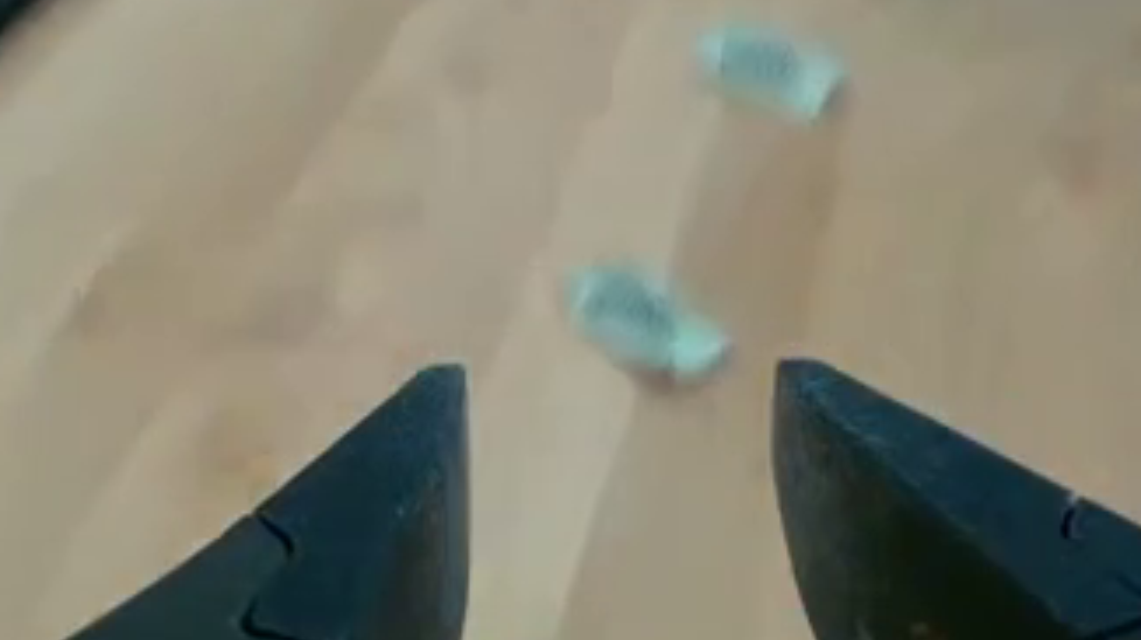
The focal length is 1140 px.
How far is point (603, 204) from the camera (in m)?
0.410
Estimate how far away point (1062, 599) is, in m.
0.062
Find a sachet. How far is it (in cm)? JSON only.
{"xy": [645, 316], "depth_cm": 37.1}
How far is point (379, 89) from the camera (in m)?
0.456
